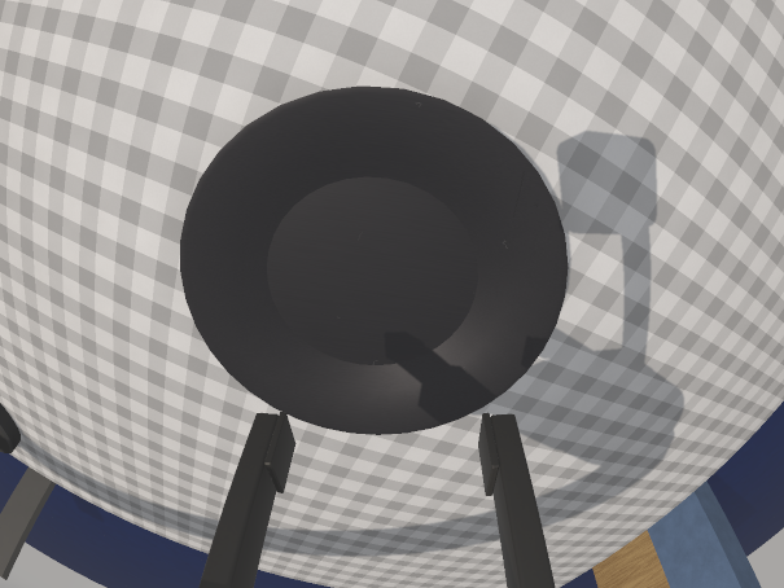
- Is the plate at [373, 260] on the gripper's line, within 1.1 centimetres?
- No
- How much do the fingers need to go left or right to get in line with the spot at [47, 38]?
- 17.5 centimetres to the left
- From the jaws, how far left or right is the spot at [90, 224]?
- 16.4 centimetres to the left
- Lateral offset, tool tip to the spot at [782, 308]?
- 27.6 centimetres to the right
